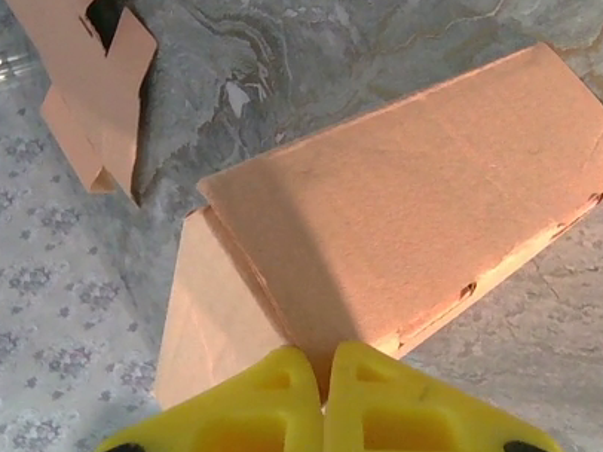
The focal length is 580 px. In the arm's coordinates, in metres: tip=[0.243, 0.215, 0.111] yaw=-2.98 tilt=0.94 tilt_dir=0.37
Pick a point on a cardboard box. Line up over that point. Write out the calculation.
Cardboard box: at (364, 232)
Where the gripper would land: (439, 301)
Offset right in the image ≈ -0.016 m
Offset up in the image ≈ 0.008 m
Image right, in the arm's axes = (cos(yaw), sin(yaw)) = (cos(-2.98), sin(-2.98)) = (-0.987, -0.161)
Image up, in the arm's axes = (-sin(yaw), cos(yaw)) = (0.161, -0.987)
Move = offset right * image right + offset up * image up = -0.016 * (-0.987, -0.161) + 0.008 * (0.161, -0.987) = (0.017, -0.005) m
Goal = tip + move = (0.243, 0.215) + (0.017, -0.005) = (0.260, 0.210) m
Distance to move = sqrt(0.017^2 + (-0.005)^2) = 0.018 m
Already lined up (within 0.02 m)? 0.018 < 0.02, so yes
